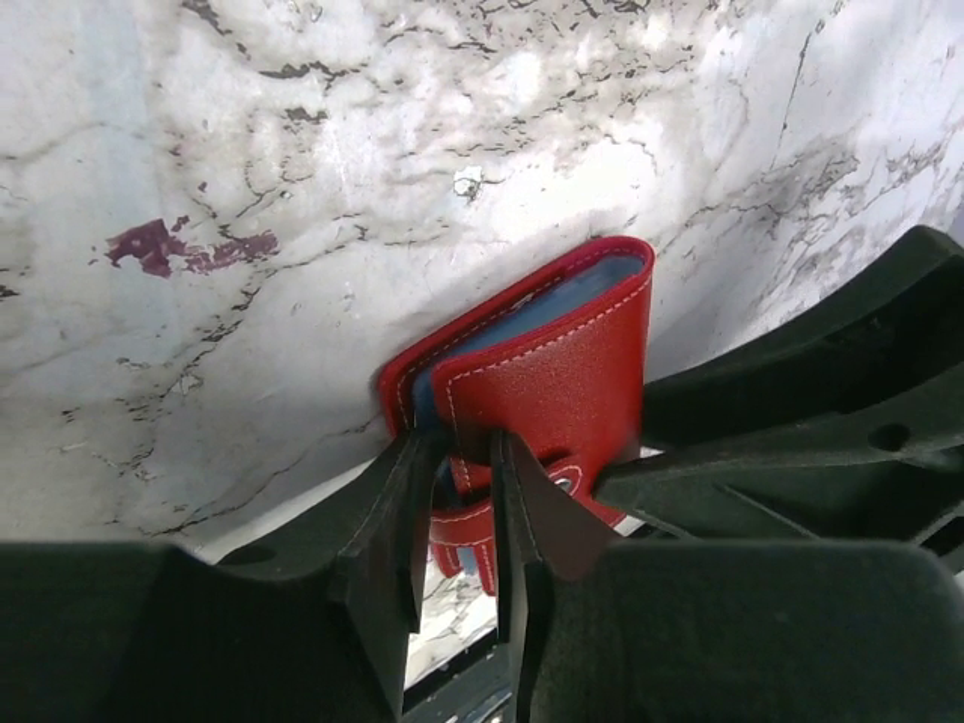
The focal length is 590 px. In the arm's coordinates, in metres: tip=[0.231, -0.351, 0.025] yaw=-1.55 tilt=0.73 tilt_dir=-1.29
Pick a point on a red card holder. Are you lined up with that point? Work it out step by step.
Red card holder: at (561, 384)
Where the gripper would land, going straight down: (460, 443)
Gap right in the image ≈ 0.025 m
Gap up in the image ≈ 0.011 m
Image right, in the arm's axes = (cos(yaw), sin(yaw)) = (cos(-1.55), sin(-1.55)) = (0.021, -1.000)
Image up, in the arm's axes = (-sin(yaw), cos(yaw)) = (1.000, 0.021)
Move = gap right × image right + gap up × image up = 0.025 × (0.021, -1.000) + 0.011 × (1.000, 0.021) = (0.012, -0.025) m
Goal = tip + move = (0.231, -0.351) + (0.012, -0.025) = (0.243, -0.376) m
Length of the move = √(0.012² + (-0.025)²) = 0.028 m
Lined up (within 0.02 m)? 0.028 ≥ 0.02, so no
